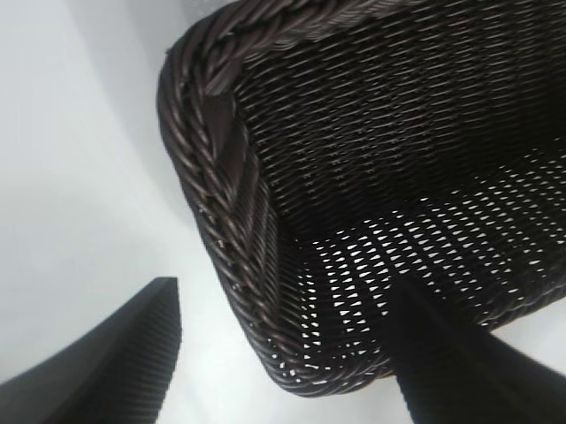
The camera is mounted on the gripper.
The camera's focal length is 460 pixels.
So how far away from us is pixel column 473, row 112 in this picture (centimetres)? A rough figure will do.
Looks like 30 centimetres.

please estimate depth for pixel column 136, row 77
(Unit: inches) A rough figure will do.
10 inches from the camera.

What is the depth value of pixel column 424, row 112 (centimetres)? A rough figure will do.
About 29 centimetres from the camera.

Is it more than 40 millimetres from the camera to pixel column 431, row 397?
Yes.

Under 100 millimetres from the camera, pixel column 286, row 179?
No.

